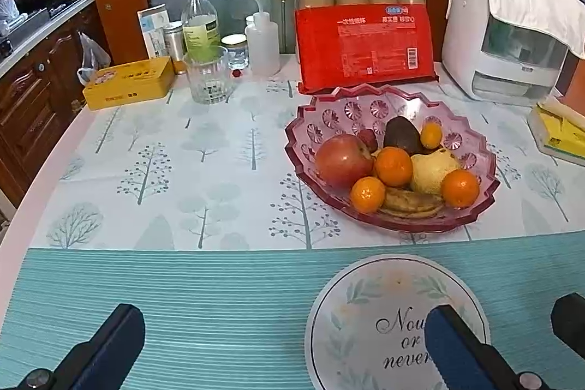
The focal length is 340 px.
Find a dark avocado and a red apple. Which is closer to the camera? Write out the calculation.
Dark avocado: pixel (402, 134), depth ≈ 42.5 cm
Red apple: pixel (344, 159), depth ≈ 36.8 cm
Depths: 36.8 < 42.5
Answer: red apple
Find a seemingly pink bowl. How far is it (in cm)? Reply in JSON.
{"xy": [359, 107], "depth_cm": 48.0}
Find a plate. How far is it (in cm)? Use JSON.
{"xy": [371, 368], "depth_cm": 29.3}
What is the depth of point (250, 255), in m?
0.380
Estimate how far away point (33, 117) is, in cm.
119.3
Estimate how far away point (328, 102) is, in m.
0.466
